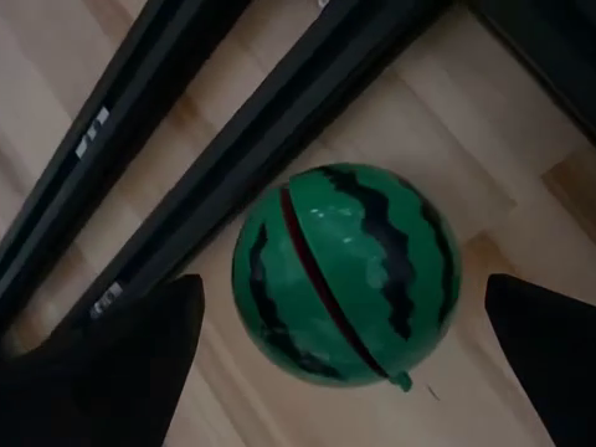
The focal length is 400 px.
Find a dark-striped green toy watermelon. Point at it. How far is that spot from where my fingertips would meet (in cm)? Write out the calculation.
Where the fingertips would meet: at (349, 298), depth ≈ 11.0 cm
Dark-striped green toy watermelon: at (347, 265), depth ≈ 8.9 cm
Ahead = object depth − fingertip depth = 8.9 − 11.0 = -2.1 cm
Right of the fingertips ≈ -0.2 cm
Down from the fingertips ≈ -1.1 cm
Straight-line distance = √(ahead² + right² + down²) = √((-2.1)² + (-0.2)² + (-1.1)²) = 2.4 cm
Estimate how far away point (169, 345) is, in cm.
8.6
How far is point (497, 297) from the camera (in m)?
0.103
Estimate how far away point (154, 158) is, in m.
0.181
